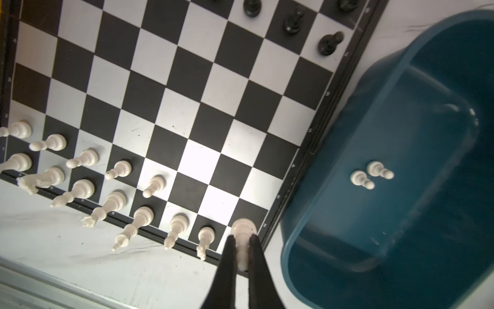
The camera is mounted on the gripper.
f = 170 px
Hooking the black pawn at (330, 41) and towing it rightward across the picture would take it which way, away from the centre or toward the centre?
Away from the centre.
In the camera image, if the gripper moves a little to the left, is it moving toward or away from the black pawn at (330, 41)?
Away from.
